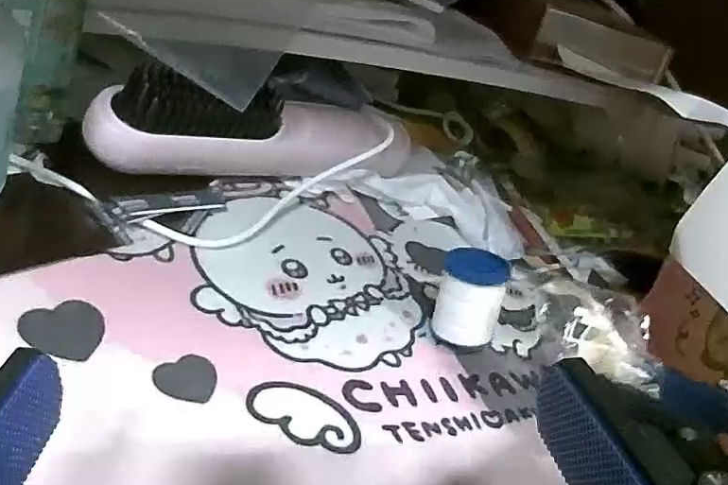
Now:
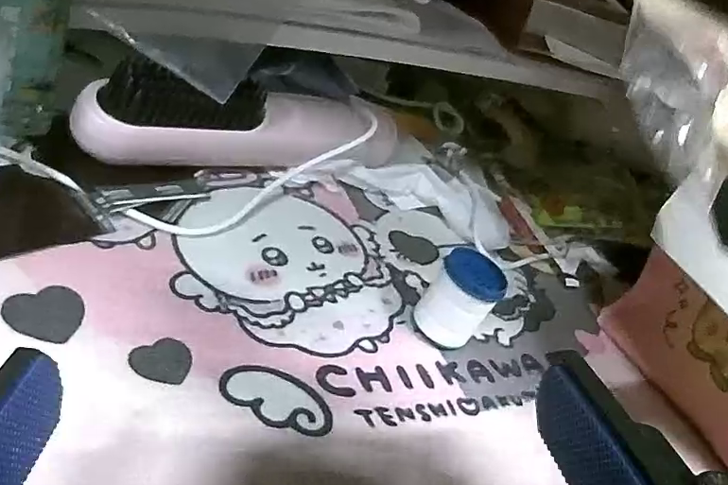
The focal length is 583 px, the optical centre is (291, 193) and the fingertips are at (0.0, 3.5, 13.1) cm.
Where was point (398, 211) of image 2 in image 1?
[413, 221]
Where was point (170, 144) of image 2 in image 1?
[185, 152]
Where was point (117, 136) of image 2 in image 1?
[132, 144]
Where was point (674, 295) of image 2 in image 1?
[686, 305]
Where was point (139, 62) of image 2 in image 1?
[155, 68]
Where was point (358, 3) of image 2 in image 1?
[374, 11]
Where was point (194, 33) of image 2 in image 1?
[207, 39]
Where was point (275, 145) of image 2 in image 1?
[290, 154]
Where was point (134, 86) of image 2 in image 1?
[150, 93]
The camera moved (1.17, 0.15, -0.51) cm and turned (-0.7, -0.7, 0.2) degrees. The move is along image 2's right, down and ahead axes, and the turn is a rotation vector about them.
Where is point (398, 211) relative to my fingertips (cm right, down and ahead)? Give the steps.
Same point in image 1: (413, 221)
Lens distortion: small
With the camera's turn undone = (413, 221) rotated by (0.7, 0.7, -0.2) degrees = (420, 213)
Parallax in x = 420 - 398 = 22 px
Pixels from centre = 420 - 291 = 129 px
Depth = (focal length × move right - pixels from centre × move ahead) / parallax = (583 × 1.17 - 129 × (-0.51)) / 22 = (682.11 - (-65.79)) / 22 = 747.9 / 22 = 34.0 cm
Right of the camera = (x - centre x) × depth / focal length = (398 - 291) × 34.0 / 583 = 6.2 cm
Down from the camera = (y - centre y) × depth / focal length = (211 - 193) × 34.0 / 583 = 1.0 cm
From the fingertips = (right, down, depth) - fingertips = (6.2, 1.0, 34.0) - (0.0, 3.5, 13.1) = (6.2, -2.5, 20.9) cm
Would the fingertips close on that exact spot? no
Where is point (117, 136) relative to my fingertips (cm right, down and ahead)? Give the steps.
Same point in image 1: (132, 144)
Lens distortion: too large to triangulate
Depth by eye ≈ 24.9 cm
Right of the camera ≈ -7.7 cm
Down from the camera ≈ -2.5 cm
From the fingertips = (right, down, depth) - fingertips = (-7.7, -2.5, 24.9) - (0.0, 3.5, 13.1) = (-7.7, -6.0, 11.8) cm
Would the fingertips close on that exact spot? no
